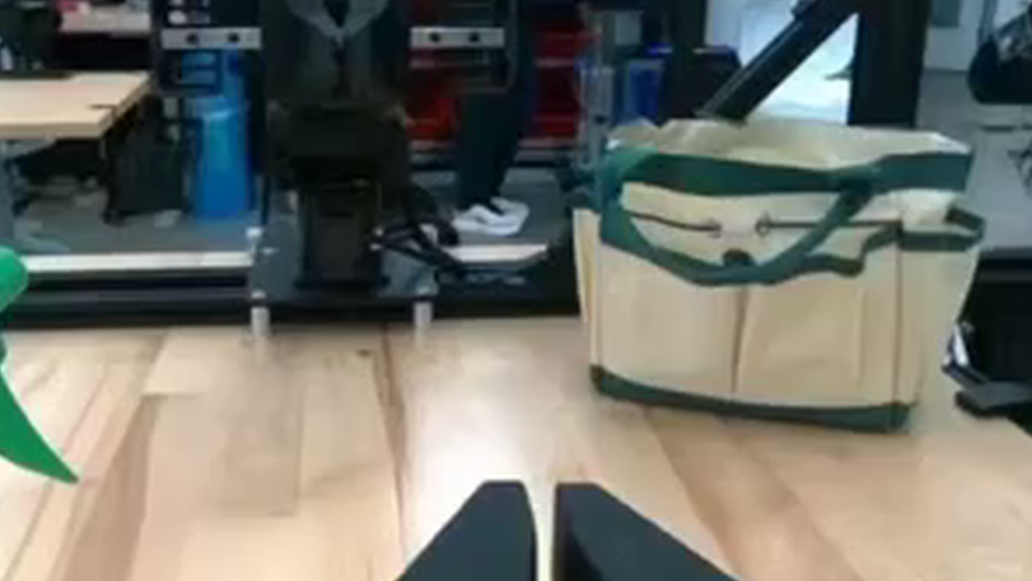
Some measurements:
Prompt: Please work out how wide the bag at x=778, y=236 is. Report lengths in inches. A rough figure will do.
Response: 8

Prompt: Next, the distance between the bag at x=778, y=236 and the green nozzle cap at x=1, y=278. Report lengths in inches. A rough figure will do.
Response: 15

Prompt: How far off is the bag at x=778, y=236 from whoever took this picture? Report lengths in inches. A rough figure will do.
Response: 22

